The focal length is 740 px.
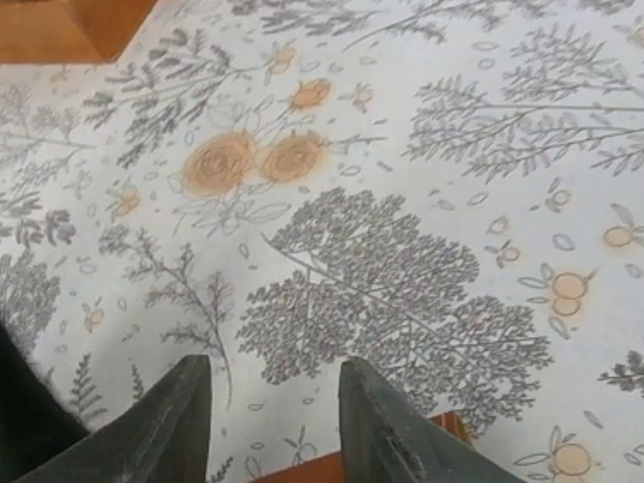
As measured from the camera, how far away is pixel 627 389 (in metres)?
0.23

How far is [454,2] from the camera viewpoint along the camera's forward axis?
1.176 ft

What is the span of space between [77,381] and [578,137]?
22.7cm

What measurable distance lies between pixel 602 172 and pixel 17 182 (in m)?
0.31

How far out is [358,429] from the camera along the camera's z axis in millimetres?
112

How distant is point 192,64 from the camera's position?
0.42 meters

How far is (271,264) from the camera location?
30.9 centimetres

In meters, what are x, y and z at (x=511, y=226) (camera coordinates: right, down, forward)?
(0.068, -0.005, 0.275)

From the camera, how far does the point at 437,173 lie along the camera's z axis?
0.30 metres

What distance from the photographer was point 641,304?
23.9 cm

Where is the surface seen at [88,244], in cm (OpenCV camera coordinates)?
(-11.7, 0.1, 36.4)

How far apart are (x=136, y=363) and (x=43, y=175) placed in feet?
0.53

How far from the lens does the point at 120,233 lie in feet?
1.18

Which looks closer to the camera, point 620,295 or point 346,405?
point 346,405

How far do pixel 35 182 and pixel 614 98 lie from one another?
301mm

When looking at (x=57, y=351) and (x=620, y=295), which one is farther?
(x=57, y=351)

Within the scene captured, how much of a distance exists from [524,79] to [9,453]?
0.825 feet

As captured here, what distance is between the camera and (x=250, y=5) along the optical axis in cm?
42.8

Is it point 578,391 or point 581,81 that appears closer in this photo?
point 578,391

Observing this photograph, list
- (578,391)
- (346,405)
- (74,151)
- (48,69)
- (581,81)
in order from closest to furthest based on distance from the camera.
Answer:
(346,405), (578,391), (581,81), (74,151), (48,69)

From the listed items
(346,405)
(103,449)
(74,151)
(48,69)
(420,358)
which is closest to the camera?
(103,449)

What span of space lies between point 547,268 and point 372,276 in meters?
0.06

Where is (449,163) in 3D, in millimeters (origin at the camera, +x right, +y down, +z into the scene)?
(50, -31, 303)
